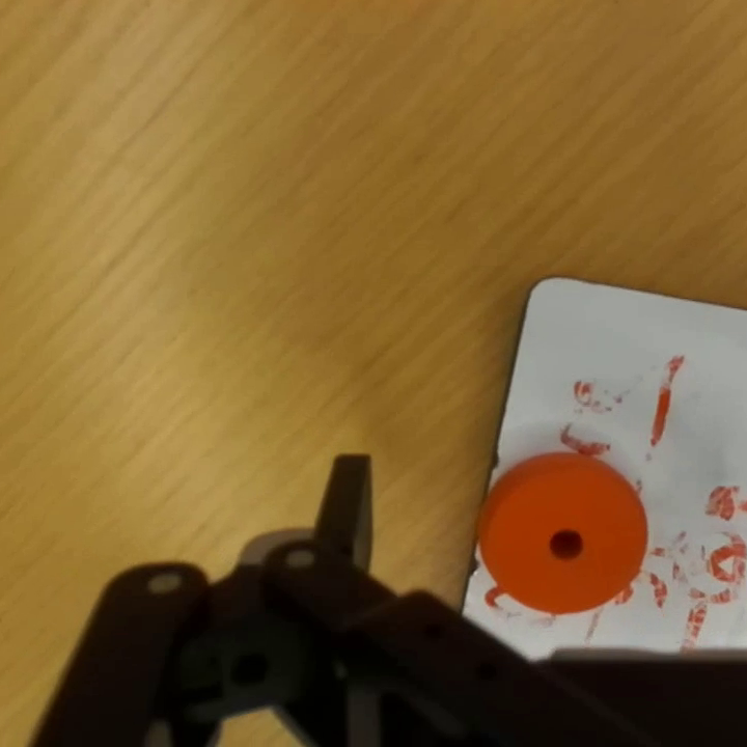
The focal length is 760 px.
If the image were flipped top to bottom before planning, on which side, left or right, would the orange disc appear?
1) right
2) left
1
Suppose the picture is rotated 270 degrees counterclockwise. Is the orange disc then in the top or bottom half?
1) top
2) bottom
2
